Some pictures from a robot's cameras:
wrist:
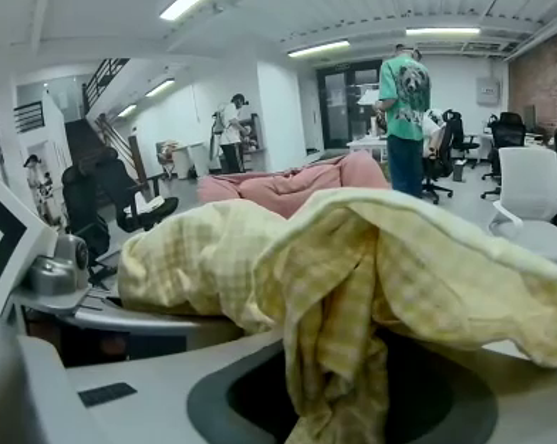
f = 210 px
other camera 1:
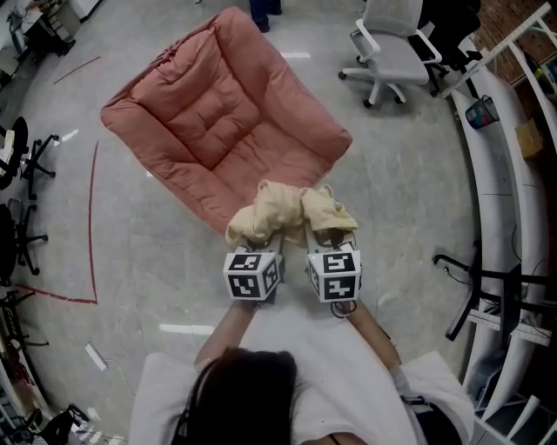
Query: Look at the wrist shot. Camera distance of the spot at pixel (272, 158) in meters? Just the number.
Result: 4.22
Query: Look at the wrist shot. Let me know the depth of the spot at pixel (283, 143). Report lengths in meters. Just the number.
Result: 4.48
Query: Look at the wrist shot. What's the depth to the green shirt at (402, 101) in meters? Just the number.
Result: 1.21
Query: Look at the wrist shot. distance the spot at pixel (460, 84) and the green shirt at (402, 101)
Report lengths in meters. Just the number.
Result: 3.95
